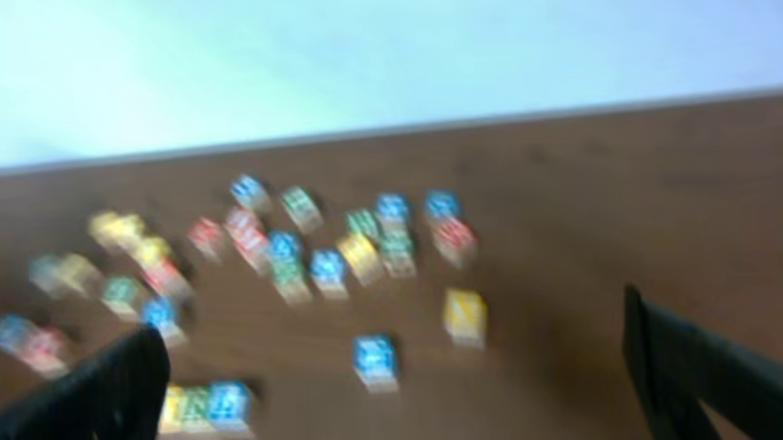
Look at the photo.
From the end effector fingertips to the block located at <326, 261> it is 39.2 centimeters.
Relative to the gripper, the cube located at <465, 308> is on the right.
The cube located at <465, 308> sits 41.7 centimeters from the camera.
